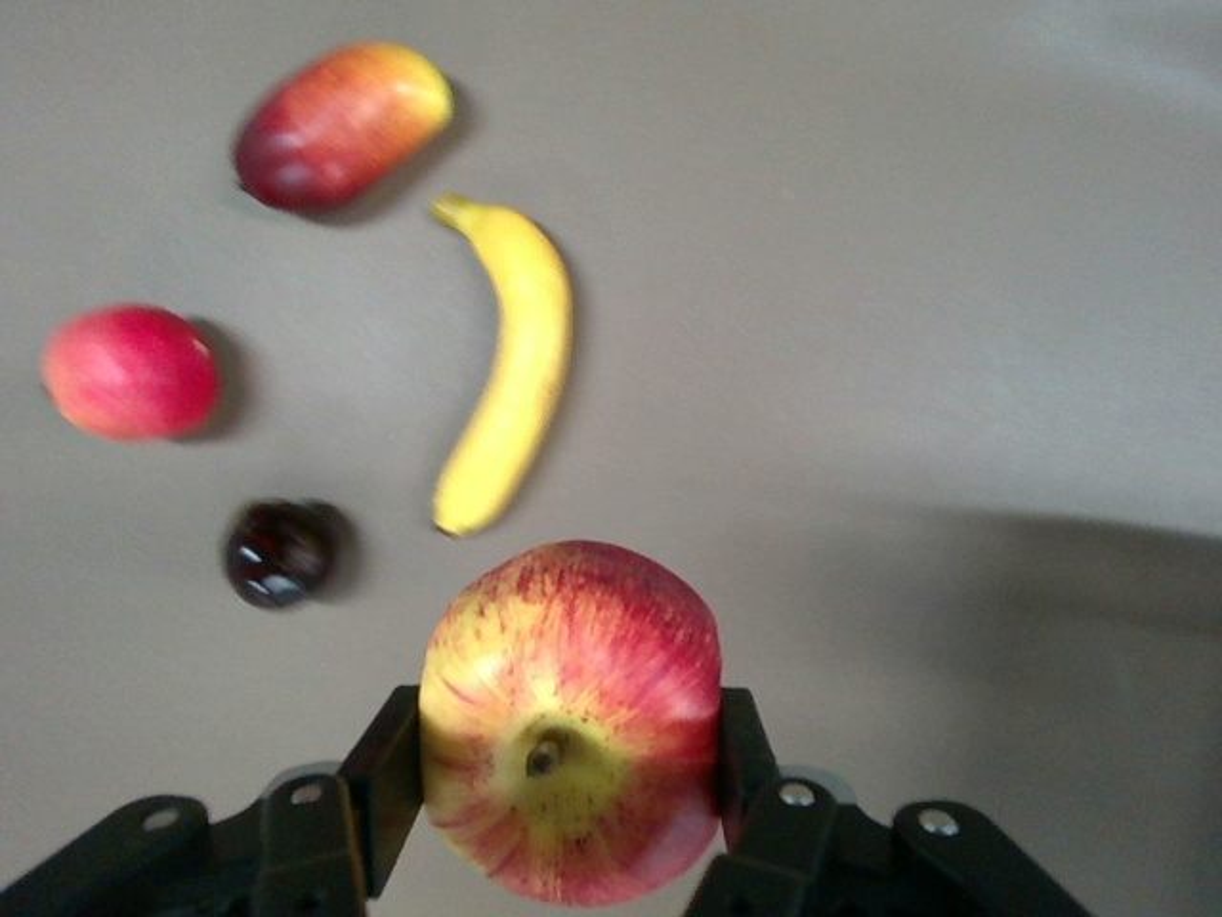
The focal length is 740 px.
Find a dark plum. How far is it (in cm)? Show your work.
Position in the image: (281, 545)
Opposite edges: (281, 501), (281, 608)
Apparent size = 608 - 501 = 107 px
Real size ~ 5.9 cm
Distance from the camera = focal length * real size / apparent size = 740 * 5.9 / 107 = 40.8 cm
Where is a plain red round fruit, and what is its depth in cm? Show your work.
Position in the image: (128, 367)
Opposite edges: (131, 304), (131, 438)
Apparent size = 438 - 304 = 134 px
Real size ~ 7.1 cm
Distance from the camera = focal length * real size / apparent size = 740 * 7.1 / 134 = 39.2 cm
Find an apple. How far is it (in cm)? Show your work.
Position in the image: (569, 682)
Opposite edges: (422, 723), (716, 723)
Apparent size = 716 - 422 = 294 px
Real size ~ 5.7 cm
Distance from the camera = focal length * real size / apparent size = 740 * 5.7 / 294 = 14.3 cm
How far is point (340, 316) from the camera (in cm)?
43.6
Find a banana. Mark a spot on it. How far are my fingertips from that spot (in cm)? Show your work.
Where the fingertips would meet: at (570, 746), depth ~ 16.4 cm
Banana: at (493, 453), depth ~ 39.9 cm
Forward = object depth - fingertip depth = 39.9 - 16.4 = 23.5 cm
Right of the fingertips ~ -5.6 cm
Down from the fingertips ~ -6.9 cm
Total distance = sqrt(forward**2 + right**2 + down**2) = sqrt(23.5**2 + (-5.6)**2 + (-6.9)**2) = 25.1 cm
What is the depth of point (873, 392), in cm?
42.4
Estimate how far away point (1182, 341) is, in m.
0.41
